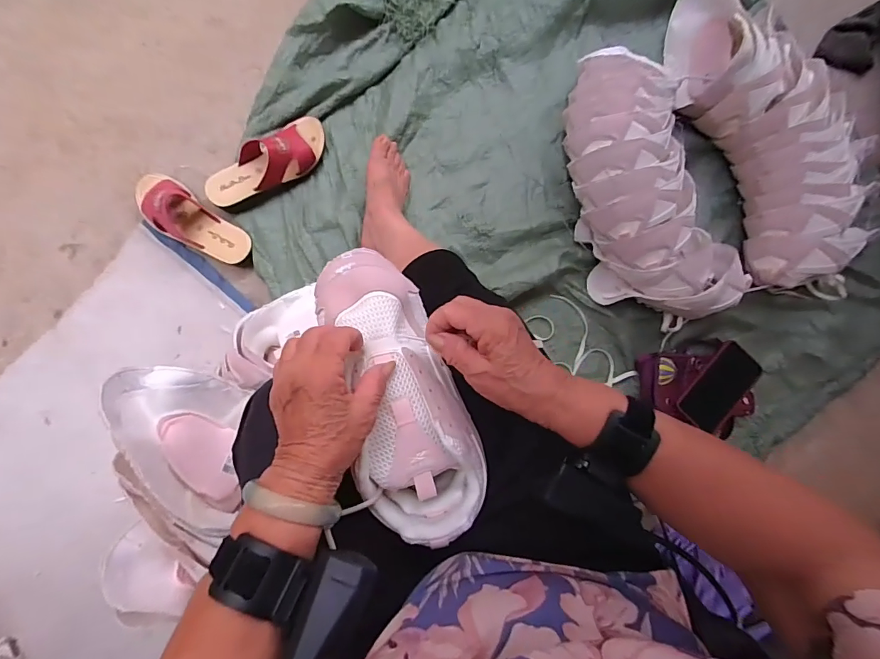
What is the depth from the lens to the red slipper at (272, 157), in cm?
73.8
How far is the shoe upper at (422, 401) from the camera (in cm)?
38.3
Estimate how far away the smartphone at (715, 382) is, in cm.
73.6
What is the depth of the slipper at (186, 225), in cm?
72.5
